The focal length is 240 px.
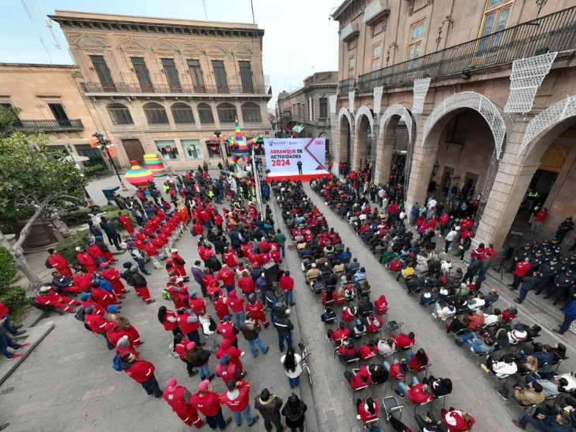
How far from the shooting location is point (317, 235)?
40.5 ft

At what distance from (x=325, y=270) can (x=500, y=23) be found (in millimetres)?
12995

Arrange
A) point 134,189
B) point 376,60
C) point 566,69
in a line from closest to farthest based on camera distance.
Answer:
1. point 566,69
2. point 376,60
3. point 134,189

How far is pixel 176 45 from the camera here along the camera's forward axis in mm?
26960

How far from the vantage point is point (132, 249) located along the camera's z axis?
11.6 metres

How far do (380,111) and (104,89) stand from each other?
27.8m

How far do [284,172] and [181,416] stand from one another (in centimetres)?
1334

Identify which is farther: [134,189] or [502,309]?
[134,189]

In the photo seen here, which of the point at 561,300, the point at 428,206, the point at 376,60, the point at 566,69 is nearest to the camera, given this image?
the point at 566,69

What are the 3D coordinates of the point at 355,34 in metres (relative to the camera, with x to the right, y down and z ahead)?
(6.42, -16.30, 20.67)

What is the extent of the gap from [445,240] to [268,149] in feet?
38.8

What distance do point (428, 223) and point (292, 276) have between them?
7640mm

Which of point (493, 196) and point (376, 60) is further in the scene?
point (376, 60)

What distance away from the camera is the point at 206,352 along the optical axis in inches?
251

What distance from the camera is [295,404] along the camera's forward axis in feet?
15.5

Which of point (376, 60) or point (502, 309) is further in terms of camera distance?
point (376, 60)

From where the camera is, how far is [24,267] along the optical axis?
35.7 ft

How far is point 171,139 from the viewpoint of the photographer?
30394 mm

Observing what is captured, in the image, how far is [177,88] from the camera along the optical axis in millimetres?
28395

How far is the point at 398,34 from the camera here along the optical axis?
50.5 ft

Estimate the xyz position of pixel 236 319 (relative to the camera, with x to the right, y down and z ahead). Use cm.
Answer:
(-150, 338, 818)

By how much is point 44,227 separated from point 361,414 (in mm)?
18122

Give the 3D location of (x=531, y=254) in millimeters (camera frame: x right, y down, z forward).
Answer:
(10143, 1589, 8261)
